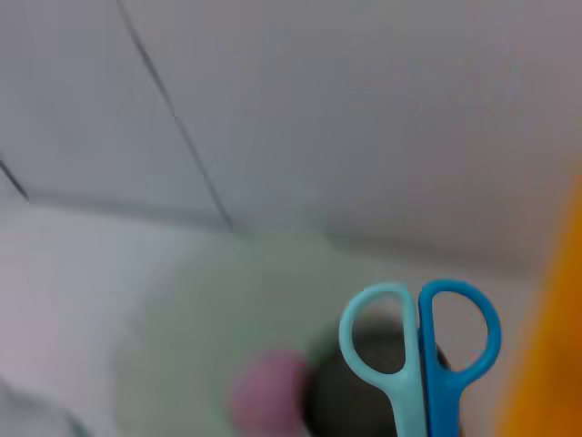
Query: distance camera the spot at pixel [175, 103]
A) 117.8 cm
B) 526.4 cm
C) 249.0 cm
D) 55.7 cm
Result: D)
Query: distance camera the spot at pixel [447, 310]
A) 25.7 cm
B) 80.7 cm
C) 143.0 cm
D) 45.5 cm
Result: D)
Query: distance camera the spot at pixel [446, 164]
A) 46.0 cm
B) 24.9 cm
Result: A)
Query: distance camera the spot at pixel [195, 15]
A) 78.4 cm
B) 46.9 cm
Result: B)
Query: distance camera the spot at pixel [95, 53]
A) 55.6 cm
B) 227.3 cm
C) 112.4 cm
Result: A)
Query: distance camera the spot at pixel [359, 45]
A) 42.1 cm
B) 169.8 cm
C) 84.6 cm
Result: A)
